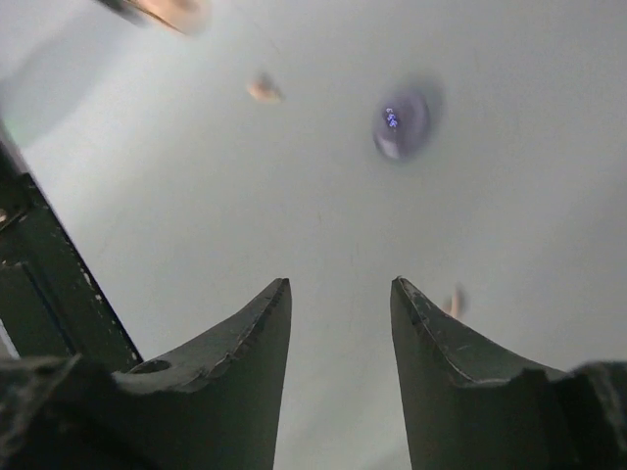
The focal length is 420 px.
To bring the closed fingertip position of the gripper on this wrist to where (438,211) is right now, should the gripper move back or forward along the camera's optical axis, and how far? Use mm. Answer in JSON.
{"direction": "forward", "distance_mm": 238}

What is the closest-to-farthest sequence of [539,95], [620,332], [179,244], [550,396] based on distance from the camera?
[550,396], [620,332], [539,95], [179,244]

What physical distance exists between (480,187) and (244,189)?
0.761ft

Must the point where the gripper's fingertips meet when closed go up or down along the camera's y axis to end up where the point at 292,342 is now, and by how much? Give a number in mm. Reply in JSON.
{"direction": "down", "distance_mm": 87}

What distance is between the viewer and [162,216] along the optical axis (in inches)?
18.11

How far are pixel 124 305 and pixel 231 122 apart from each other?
22.6cm

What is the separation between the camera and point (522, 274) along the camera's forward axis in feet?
1.196

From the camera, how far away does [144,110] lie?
47.4 cm

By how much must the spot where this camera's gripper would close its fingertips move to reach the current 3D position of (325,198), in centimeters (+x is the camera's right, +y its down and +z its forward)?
(0.3, -5.4, 26.7)

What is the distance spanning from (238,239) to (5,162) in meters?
0.302

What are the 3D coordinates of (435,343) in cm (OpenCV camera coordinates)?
(2.5, 2.2, 8.5)

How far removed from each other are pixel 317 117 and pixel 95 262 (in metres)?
0.290

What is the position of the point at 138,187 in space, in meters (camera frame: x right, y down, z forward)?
(-0.189, -0.052, 0.470)

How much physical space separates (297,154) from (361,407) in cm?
25.4

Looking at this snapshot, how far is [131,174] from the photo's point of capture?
0.473 metres

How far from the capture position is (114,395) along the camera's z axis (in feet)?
0.131

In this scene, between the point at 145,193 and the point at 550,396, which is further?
the point at 145,193

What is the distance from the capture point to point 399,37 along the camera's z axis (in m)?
0.407

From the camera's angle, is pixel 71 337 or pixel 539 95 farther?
pixel 71 337

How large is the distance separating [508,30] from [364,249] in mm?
246

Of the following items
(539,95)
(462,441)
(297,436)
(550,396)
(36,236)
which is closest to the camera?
(550,396)

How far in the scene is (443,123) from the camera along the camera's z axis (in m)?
0.391

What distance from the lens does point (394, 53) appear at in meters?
0.407

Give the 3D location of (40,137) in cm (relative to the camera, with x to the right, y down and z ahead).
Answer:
(-31.5, -11.3, 50.7)

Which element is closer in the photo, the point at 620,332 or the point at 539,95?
the point at 620,332

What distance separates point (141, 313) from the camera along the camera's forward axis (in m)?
0.459

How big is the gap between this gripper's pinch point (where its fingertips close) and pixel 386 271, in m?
0.255
